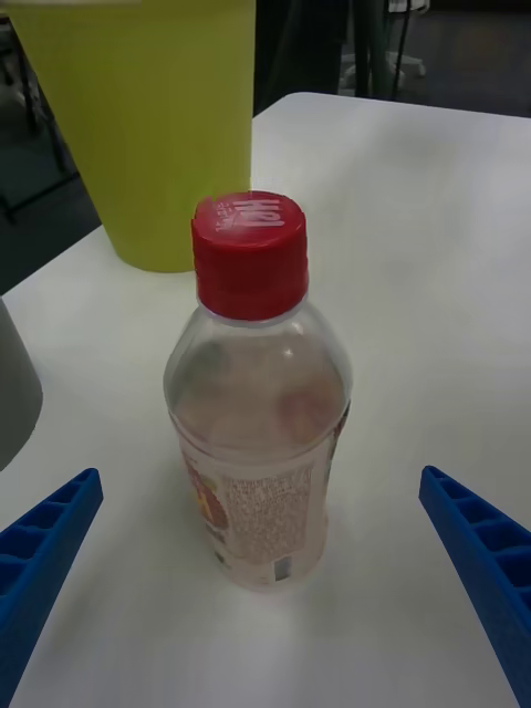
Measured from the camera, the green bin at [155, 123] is 34.0 centimeters away.
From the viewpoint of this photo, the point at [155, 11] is 28.2 centimeters away.
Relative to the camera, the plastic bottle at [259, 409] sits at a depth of 13.4 centimeters.
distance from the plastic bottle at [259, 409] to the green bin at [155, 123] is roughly 29.9 centimeters
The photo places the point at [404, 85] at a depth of 336.5 centimeters.
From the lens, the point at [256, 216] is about 11.0 centimeters away.
